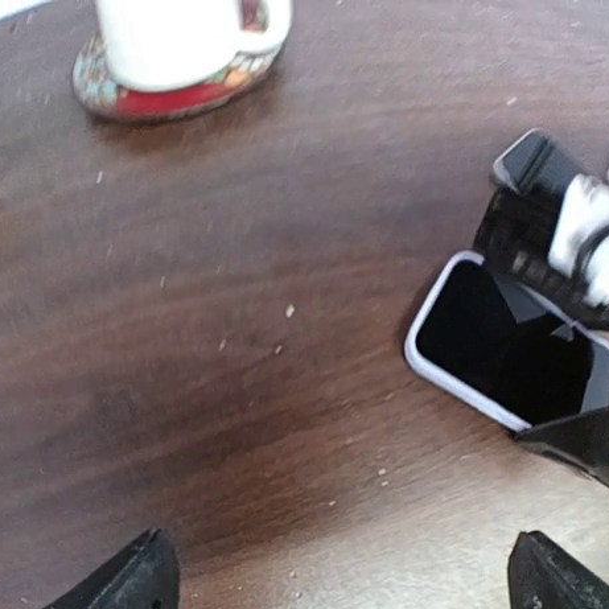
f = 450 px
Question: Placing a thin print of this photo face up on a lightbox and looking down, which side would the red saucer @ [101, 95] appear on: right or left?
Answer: Left.

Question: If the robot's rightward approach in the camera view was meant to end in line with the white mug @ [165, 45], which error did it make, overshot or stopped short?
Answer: Overshot.

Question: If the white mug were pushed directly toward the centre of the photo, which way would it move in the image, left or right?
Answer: Right.

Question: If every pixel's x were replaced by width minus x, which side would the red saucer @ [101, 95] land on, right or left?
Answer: Right.

